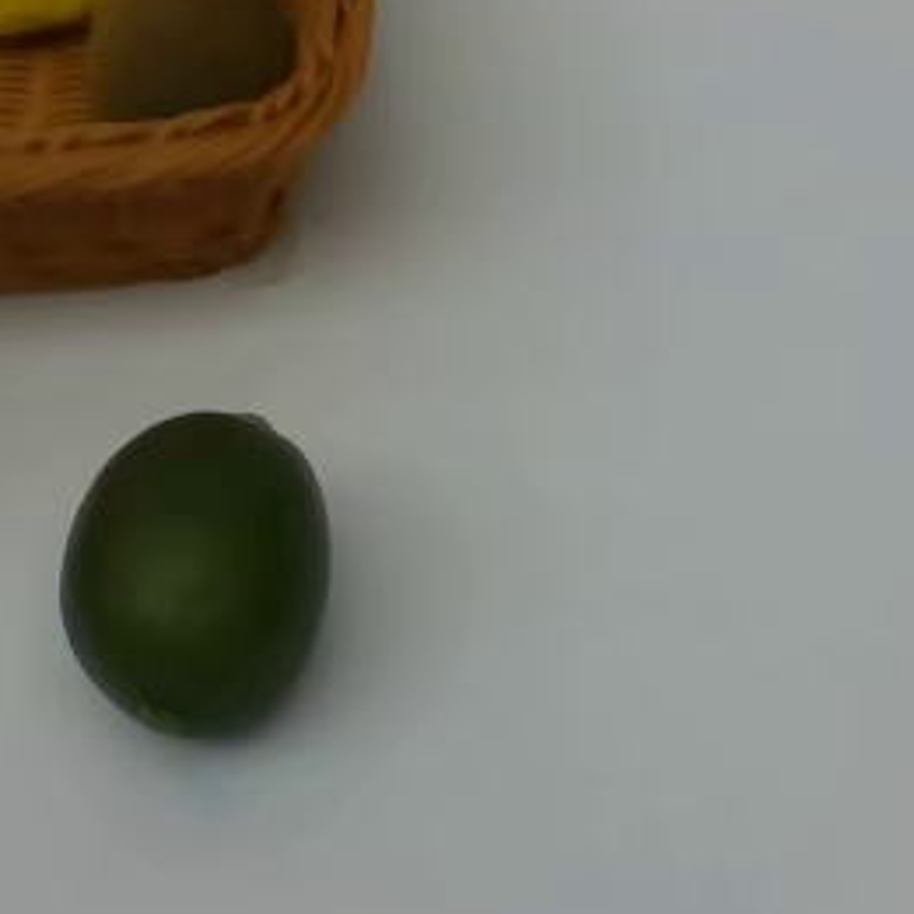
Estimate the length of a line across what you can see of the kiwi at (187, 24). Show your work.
Real span ≈ 5.2 cm
Endpoints: (88, 31), (290, 17)
Span in pixels = √((290 − 88)² + (31 − 17)²) = 202 px
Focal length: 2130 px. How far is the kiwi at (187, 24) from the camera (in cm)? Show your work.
Depth = focal length × real span ÷ span in pixels = 2130 × 5.2 ÷ 202 = 54.8 cm
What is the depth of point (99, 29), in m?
0.550
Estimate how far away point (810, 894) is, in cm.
42.1
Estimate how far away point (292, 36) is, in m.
0.542
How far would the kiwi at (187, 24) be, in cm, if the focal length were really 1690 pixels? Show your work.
Depth = focal length × real span ÷ span in pixels = 1690 × 5.2 ÷ 202 = 43.5 cm
